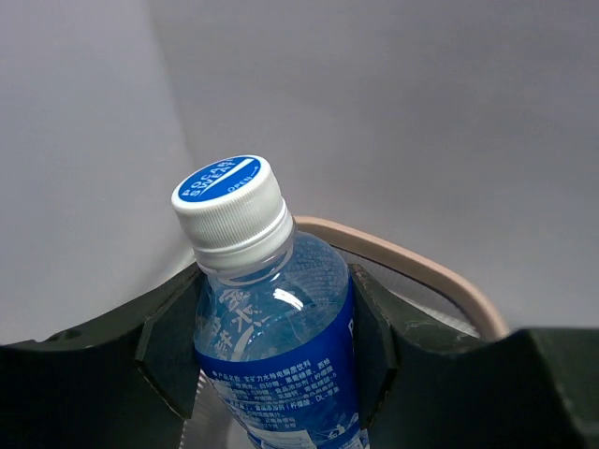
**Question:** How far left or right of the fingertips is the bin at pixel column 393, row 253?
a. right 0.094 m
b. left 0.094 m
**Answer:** a.

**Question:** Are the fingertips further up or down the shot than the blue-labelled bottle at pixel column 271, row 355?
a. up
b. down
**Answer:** a.

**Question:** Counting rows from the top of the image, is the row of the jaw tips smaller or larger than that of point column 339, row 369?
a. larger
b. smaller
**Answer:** b.

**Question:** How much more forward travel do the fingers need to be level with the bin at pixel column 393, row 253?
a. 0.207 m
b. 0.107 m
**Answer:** b.

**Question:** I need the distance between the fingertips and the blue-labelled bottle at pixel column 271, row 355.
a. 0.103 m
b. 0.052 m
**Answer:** b.

